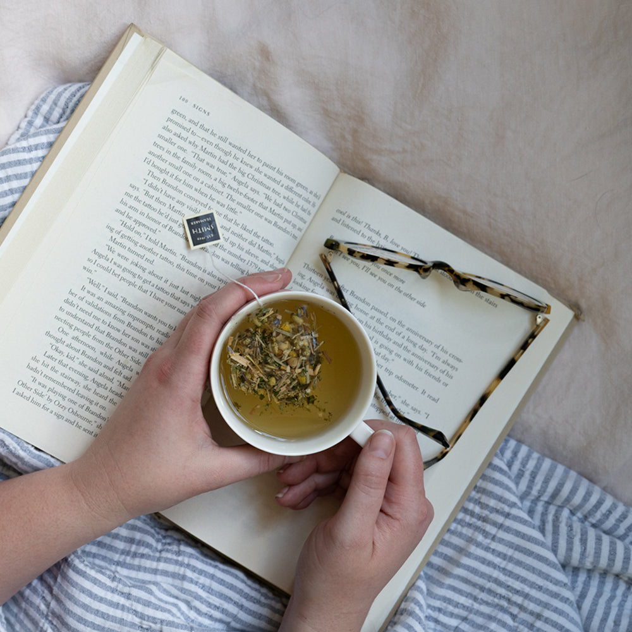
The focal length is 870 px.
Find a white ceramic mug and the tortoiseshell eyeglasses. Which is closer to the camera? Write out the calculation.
White ceramic mug: pixel (335, 428), depth ≈ 47.3 cm
Tortoiseshell eyeglasses: pixel (461, 284), depth ≈ 52.9 cm
Comparison: 47.3 < 52.9
Closer: white ceramic mug
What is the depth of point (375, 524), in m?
0.48
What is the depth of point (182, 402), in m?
0.47
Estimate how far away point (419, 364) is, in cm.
53.3
